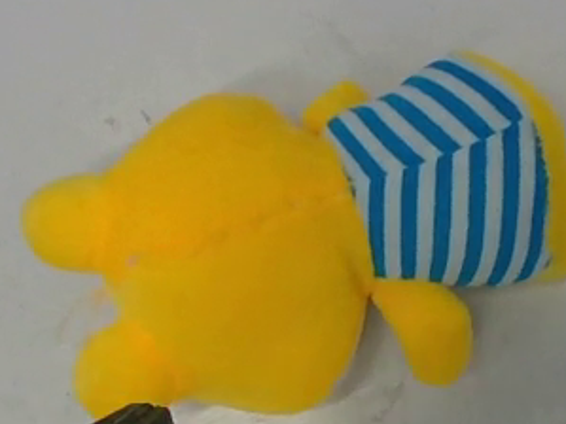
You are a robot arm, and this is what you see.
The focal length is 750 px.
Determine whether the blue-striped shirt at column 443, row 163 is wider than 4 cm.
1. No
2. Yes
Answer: 2.
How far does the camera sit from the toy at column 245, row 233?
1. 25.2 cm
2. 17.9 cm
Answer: 1.
